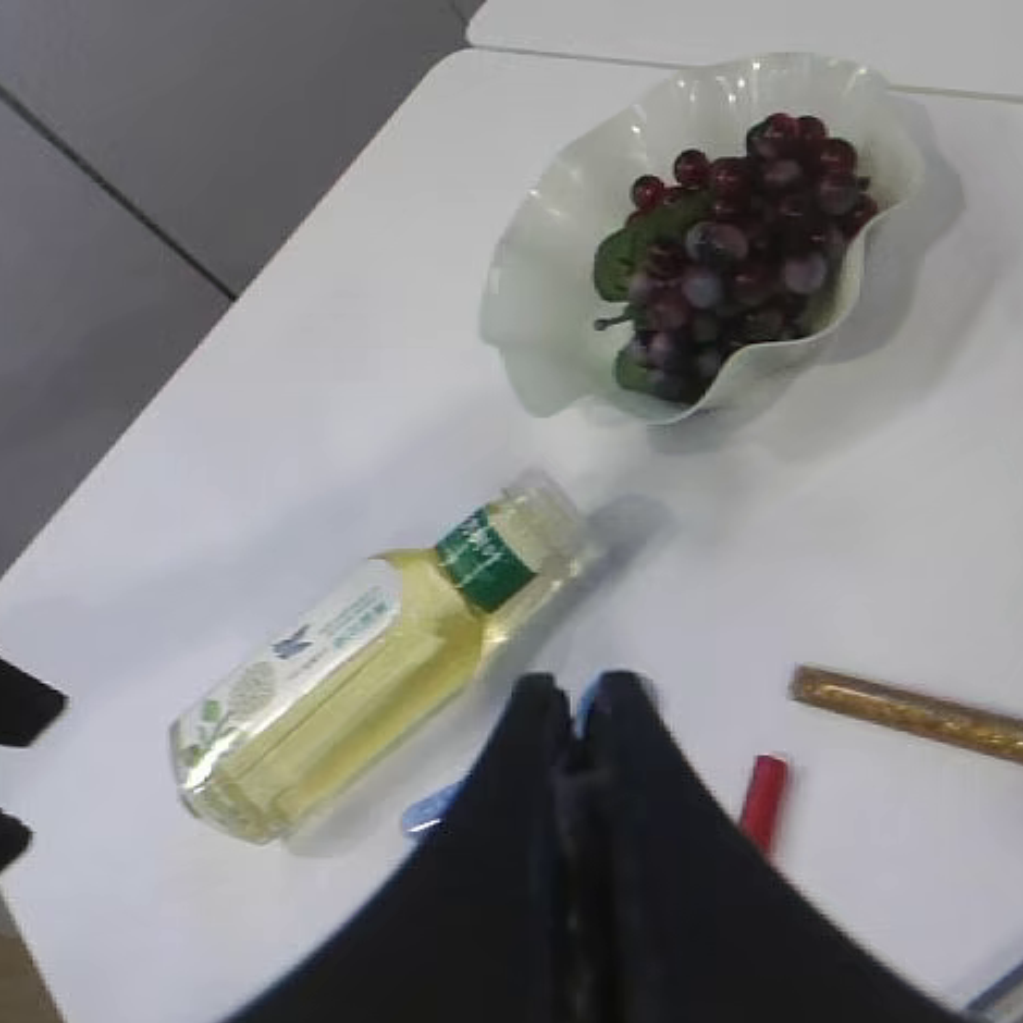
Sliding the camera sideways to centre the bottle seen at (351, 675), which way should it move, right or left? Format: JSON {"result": "left"}
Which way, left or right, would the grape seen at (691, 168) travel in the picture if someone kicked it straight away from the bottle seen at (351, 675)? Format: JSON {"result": "right"}
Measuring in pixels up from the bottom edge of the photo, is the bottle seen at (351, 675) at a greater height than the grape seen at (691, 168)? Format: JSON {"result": "no"}
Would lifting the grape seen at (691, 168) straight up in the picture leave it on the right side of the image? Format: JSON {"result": "yes"}
